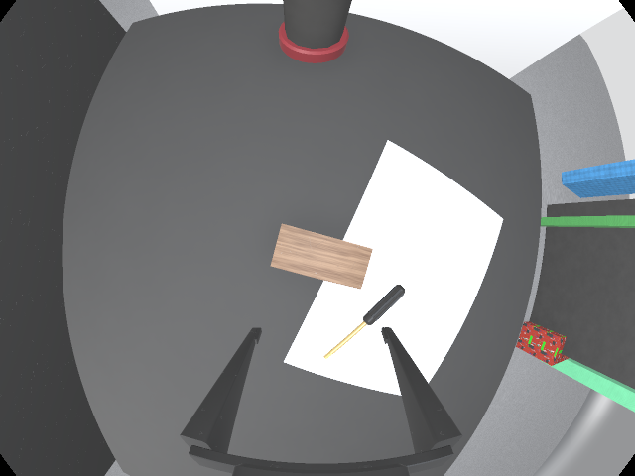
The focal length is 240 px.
10 cm: is the spot at column 348, row 181 farther than that from the camera?
a: Yes b: No
Answer: a
8.4 cm: is the block located at column 320, row 257 farther than that from the camera?
a: Yes b: No
Answer: a
10 cm: is the screwdriver located at column 373, row 314 farther than that from the camera?
a: Yes b: No
Answer: a
10 cm: is the spot at column 533, row 153 farther than that from the camera?
a: Yes b: No
Answer: a
10 cm: is the spot at column 472, row 377 farther than that from the camera?
a: No b: Yes
Answer: b
